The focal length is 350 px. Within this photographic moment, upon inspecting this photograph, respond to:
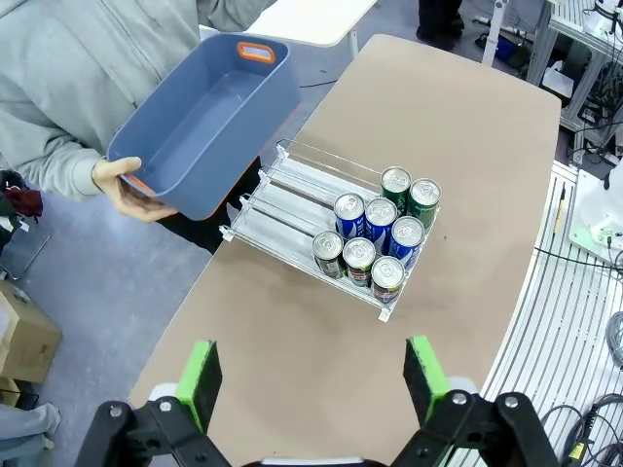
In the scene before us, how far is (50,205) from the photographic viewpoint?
6.788 feet

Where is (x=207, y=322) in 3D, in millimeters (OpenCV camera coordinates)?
(-210, 172, 666)

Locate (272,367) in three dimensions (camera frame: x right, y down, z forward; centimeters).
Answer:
(-7.5, 24.2, 61.4)

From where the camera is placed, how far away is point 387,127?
786 millimetres

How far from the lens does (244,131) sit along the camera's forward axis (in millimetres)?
477

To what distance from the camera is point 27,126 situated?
0.428 meters

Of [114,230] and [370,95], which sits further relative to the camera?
[114,230]

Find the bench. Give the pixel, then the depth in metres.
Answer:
(467, 117), 0.770 metres

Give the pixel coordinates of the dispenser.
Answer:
(292,199)

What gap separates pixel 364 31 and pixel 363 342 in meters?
2.424

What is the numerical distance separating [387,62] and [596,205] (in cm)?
68.2

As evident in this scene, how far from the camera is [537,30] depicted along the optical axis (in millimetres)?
1676

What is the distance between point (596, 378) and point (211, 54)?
110.4 centimetres

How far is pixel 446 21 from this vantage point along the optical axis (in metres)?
1.985

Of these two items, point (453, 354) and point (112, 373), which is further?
point (112, 373)

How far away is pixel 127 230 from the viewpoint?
6.098 ft

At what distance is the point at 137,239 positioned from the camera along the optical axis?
5.976 ft

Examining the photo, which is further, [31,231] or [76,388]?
[31,231]

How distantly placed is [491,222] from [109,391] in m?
1.839
